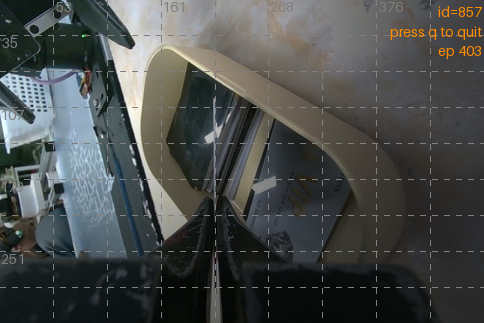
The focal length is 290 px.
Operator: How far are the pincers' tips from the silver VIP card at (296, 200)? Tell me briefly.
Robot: Around 4.6 cm to the silver VIP card at (296, 200).
